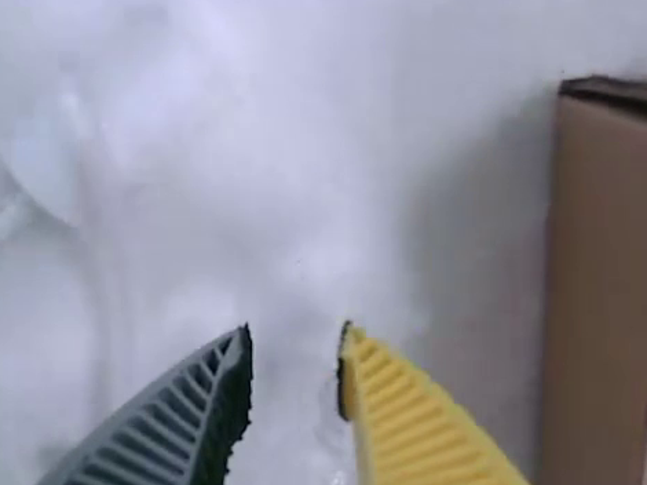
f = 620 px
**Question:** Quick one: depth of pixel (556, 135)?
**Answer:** about 134 millimetres

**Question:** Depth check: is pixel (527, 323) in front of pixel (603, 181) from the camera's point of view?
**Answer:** no

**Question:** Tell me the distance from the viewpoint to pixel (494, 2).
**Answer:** about 126 millimetres

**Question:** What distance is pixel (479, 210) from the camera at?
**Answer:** about 139 millimetres

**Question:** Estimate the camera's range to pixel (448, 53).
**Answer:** about 128 millimetres

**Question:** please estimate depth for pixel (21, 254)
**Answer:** about 136 millimetres

